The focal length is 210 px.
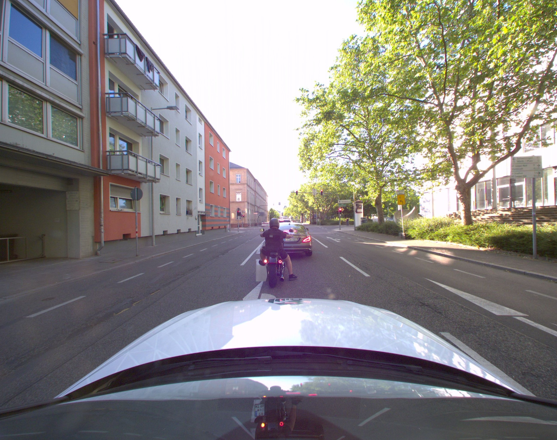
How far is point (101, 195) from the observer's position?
31.8 feet

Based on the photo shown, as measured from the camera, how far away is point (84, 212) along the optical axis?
30.2ft

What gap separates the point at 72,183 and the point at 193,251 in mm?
5825

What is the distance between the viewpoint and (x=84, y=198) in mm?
9211

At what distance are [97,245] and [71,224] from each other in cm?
126

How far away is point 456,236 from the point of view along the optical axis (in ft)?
34.6

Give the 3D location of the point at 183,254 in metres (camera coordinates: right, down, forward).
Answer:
(-4.68, 1.69, 10.44)

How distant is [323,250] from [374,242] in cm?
553

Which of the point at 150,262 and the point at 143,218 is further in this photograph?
the point at 143,218

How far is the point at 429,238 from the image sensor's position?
1263 centimetres

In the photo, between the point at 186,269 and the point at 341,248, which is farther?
the point at 341,248

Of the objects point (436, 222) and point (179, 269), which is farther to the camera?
point (436, 222)

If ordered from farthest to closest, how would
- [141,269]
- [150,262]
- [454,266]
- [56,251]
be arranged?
[56,251], [150,262], [141,269], [454,266]

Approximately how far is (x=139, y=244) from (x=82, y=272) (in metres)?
5.87

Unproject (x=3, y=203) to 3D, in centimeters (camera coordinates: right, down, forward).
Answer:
(-1198, -72, 934)

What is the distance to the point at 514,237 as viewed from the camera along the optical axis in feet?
26.4

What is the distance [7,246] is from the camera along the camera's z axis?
881 cm

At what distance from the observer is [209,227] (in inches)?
924

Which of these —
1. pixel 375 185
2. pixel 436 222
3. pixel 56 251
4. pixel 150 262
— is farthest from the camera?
pixel 375 185

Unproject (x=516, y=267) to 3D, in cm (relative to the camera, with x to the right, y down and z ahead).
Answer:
(724, 141, 621)

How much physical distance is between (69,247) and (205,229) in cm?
1346

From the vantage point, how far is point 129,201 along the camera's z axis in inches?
489

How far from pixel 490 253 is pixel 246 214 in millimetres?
43658
